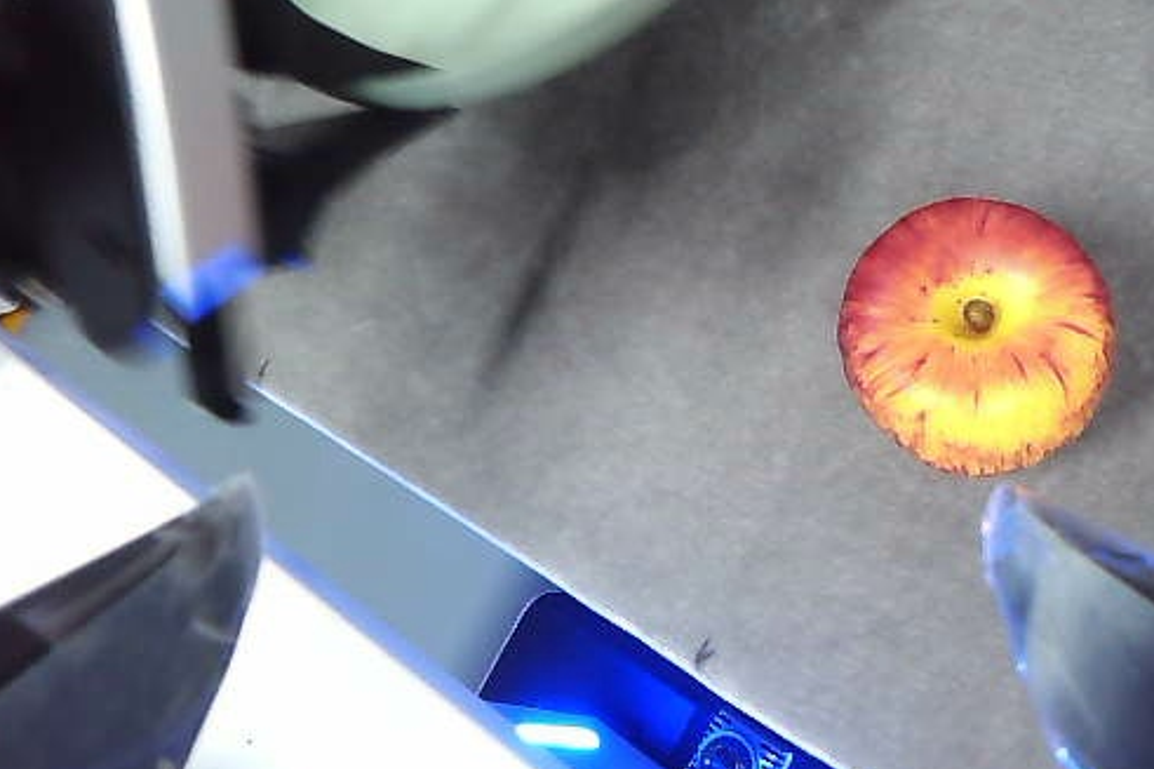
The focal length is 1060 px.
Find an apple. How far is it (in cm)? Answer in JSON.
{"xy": [976, 321], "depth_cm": 26.8}
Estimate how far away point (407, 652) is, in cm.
38.4
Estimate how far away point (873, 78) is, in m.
0.365
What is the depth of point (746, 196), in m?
0.371
